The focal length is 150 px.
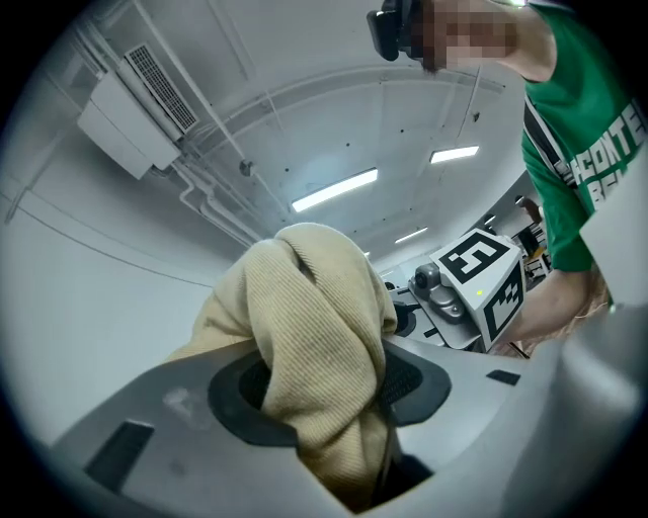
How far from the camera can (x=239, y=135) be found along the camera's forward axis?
132.1 cm

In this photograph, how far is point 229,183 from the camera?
162.1 centimetres

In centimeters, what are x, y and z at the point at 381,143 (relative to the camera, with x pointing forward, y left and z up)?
(222.8, -94.7, 202.9)

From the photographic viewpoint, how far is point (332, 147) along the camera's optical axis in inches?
82.96

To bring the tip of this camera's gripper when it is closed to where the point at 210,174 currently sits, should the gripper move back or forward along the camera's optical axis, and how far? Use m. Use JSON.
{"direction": "forward", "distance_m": 1.185}

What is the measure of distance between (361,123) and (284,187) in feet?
5.434

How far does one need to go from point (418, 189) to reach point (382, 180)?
60.65 inches

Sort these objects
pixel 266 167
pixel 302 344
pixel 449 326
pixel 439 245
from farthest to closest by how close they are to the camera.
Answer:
pixel 439 245
pixel 266 167
pixel 449 326
pixel 302 344

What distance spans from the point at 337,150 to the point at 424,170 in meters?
2.464

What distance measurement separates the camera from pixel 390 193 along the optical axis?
3.686 metres

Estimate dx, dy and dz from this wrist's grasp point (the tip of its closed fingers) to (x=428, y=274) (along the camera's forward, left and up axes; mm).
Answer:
(25, -93, 37)

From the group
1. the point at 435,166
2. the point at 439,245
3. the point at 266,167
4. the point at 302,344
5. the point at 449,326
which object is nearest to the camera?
the point at 302,344

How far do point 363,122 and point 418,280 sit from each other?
106.11 inches

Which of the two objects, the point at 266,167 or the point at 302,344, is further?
the point at 266,167

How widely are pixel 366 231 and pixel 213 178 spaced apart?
4623 mm

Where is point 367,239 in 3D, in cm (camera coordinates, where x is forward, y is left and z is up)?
(544.1, -145.1, 69.9)

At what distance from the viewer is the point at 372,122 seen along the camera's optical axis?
1834 millimetres

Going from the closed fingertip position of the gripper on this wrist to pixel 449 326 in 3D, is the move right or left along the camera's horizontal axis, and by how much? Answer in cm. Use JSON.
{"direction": "right", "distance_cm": 9.4}

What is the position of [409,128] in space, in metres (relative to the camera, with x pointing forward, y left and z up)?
(2.002, -1.441, 2.272)

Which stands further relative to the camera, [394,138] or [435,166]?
[435,166]

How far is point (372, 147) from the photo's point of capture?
2.276m

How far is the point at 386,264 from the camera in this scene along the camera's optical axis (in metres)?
5.601

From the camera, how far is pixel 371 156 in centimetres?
246.0

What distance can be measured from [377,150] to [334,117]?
106.4 centimetres

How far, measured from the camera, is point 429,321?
119mm

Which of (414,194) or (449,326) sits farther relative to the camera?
(414,194)

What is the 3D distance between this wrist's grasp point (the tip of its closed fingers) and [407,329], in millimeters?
67
